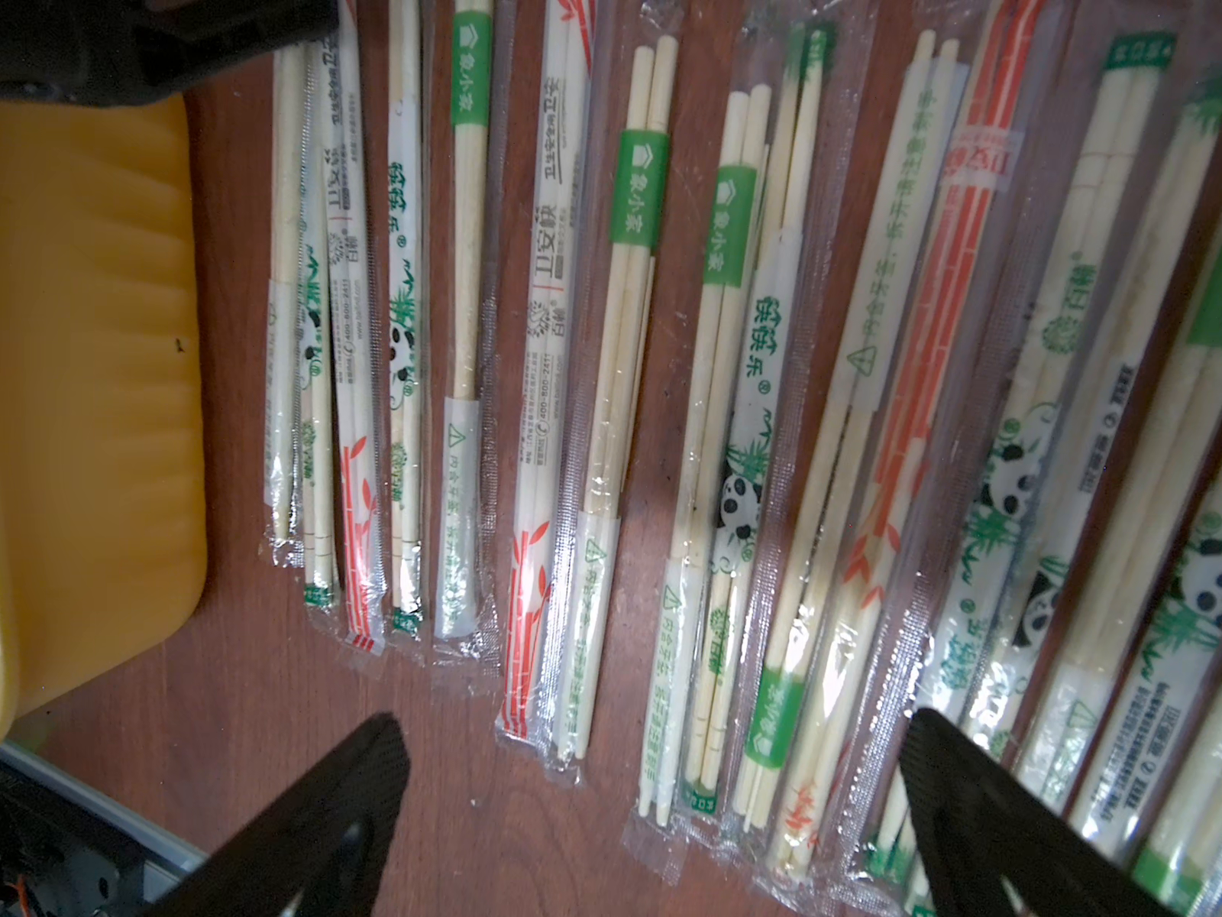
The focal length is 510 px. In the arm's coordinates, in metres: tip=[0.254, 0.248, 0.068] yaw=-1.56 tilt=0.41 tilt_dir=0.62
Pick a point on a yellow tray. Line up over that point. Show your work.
Yellow tray: pixel (78, 539)
Where the gripper would land: (710, 620)
Gap right in the image: about -0.182 m
Gap up in the image: about 0.018 m
Image right, in the arm's axes = (cos(yaw), sin(yaw)) = (cos(-1.56), sin(-1.56)) = (0.011, -1.000)
Image up, in the arm's axes = (-sin(yaw), cos(yaw)) = (1.000, 0.011)
Move = gap right * image right + gap up * image up = -0.182 * (0.011, -1.000) + 0.018 * (1.000, 0.011) = (0.016, 0.182) m
New position = tip + move = (0.254, 0.248) + (0.016, 0.182) = (0.270, 0.430) m
Length of the move = sqrt(0.016^2 + 0.182^2) = 0.183 m
Lined up to begin with (within 0.02 m)? 0.183 >= 0.02, so no
